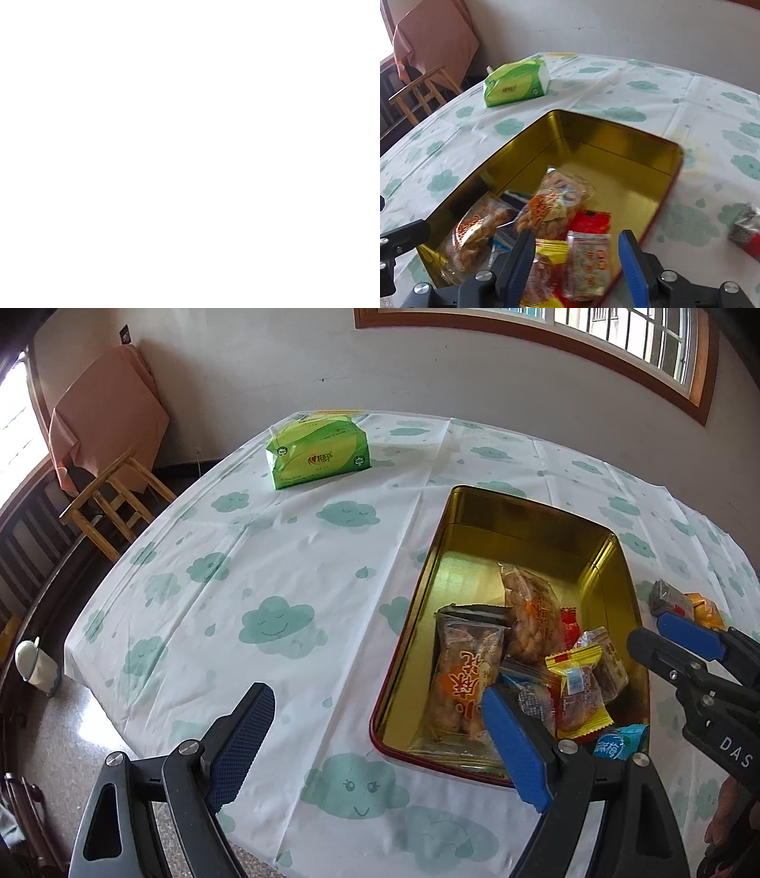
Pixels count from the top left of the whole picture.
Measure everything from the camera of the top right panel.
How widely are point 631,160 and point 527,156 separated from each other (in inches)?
5.16

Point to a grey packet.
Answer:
[757,236]

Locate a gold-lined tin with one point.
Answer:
[616, 147]

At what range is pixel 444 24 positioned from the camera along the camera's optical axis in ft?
5.371

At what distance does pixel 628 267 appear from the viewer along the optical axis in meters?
0.091

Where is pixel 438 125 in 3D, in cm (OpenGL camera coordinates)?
(-31.6, 7.6, -45.8)

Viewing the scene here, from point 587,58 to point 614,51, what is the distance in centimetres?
75.3

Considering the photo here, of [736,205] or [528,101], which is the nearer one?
[736,205]

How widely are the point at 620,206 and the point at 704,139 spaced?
169 mm

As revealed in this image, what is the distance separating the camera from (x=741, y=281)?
0.406 feet

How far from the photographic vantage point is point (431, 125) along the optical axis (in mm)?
475

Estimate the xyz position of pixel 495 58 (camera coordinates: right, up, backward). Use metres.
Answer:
(-0.764, 0.998, -1.998)

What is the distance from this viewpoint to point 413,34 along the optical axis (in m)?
1.437

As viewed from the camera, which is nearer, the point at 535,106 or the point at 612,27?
the point at 535,106

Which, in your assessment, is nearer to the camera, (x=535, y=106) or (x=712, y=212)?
(x=712, y=212)

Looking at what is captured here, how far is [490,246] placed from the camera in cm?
17.3

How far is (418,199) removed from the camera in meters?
0.276

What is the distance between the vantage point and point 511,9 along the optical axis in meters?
1.476

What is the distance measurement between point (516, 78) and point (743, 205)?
43.6 cm
